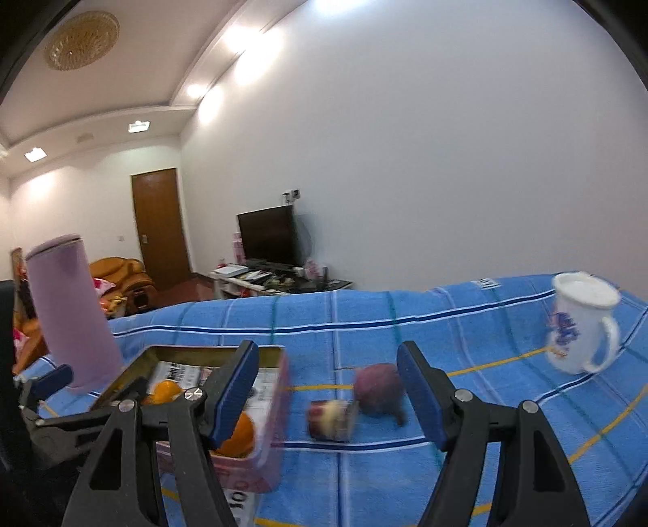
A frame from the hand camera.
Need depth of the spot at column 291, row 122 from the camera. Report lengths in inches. 63.0 in
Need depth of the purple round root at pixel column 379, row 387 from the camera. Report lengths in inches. 7.6 in
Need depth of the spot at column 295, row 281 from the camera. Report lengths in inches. 64.8 in
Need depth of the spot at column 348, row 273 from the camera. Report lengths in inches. 64.8 in
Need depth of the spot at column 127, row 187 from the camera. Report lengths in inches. 116.5 in
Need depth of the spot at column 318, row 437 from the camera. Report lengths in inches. 6.9 in
